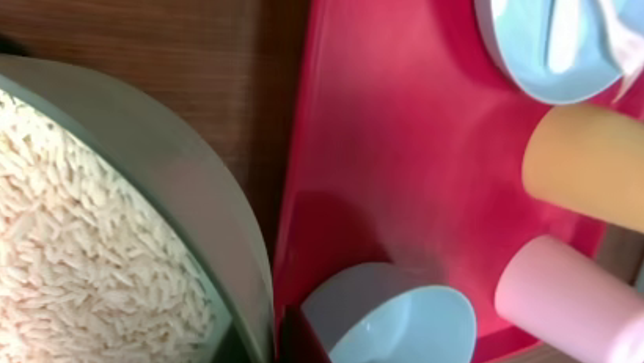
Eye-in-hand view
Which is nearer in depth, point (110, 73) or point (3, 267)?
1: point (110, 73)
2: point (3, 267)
2
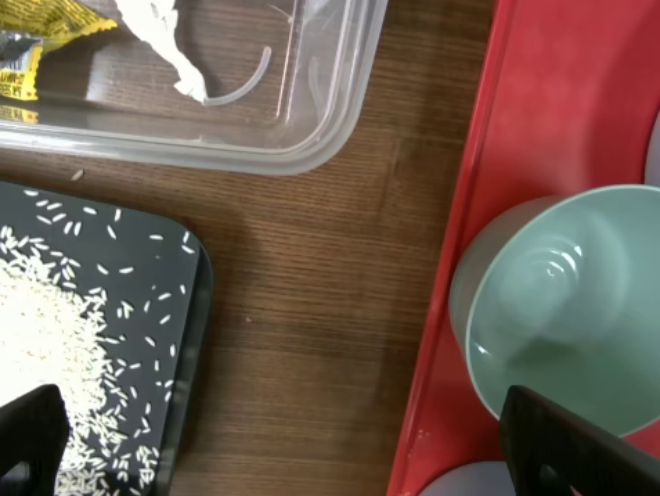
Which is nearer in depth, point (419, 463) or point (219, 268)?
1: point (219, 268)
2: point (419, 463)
1
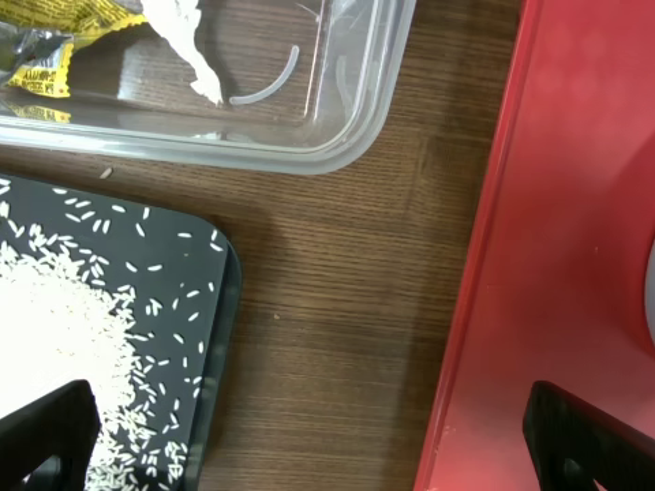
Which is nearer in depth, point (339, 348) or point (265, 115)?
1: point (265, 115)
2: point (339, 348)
1
